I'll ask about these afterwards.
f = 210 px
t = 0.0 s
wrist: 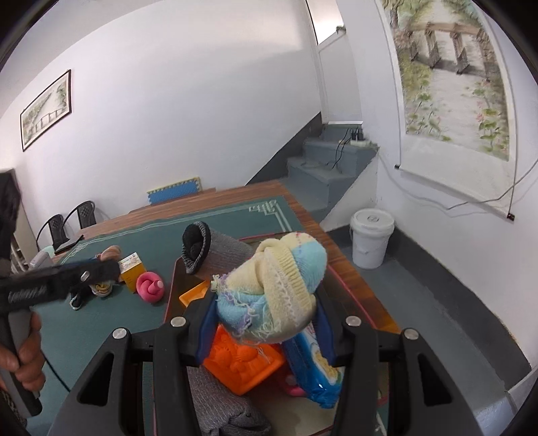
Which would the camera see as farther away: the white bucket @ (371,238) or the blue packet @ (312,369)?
white bucket
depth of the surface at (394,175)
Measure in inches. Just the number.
43.8
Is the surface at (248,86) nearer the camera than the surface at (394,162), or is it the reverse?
surface at (394,162)
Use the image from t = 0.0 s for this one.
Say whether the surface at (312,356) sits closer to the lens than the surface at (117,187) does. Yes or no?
yes
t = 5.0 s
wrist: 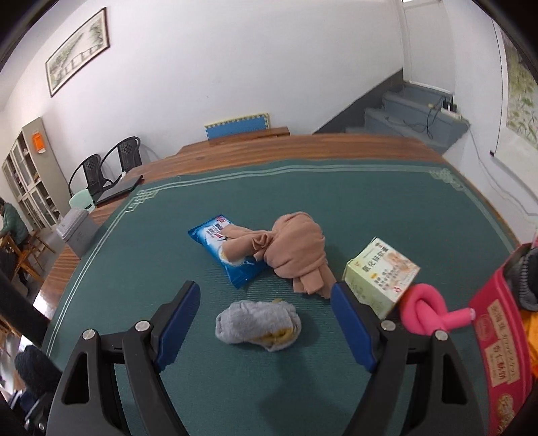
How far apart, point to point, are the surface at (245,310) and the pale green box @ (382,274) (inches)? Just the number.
4.1
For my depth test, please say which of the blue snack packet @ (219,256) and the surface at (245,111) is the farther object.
surface at (245,111)
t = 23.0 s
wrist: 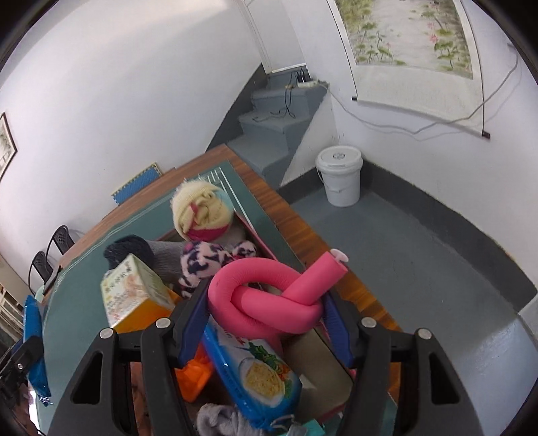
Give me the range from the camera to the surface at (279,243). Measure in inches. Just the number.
10.1
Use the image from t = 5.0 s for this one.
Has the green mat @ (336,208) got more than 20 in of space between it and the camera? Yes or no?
no
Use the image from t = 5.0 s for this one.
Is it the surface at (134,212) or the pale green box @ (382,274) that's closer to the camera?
pale green box @ (382,274)
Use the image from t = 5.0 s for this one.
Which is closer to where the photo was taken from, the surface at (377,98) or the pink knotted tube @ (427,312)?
pink knotted tube @ (427,312)
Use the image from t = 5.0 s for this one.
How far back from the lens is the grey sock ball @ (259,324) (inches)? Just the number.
5.2
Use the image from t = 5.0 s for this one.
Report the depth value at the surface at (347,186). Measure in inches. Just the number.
12.0
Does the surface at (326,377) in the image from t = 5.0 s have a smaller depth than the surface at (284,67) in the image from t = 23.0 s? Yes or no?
yes
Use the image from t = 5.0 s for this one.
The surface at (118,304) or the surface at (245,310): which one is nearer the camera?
surface at (245,310)
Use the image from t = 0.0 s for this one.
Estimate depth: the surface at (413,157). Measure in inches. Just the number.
35.1
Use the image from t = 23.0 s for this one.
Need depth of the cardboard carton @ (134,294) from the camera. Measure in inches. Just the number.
4.7
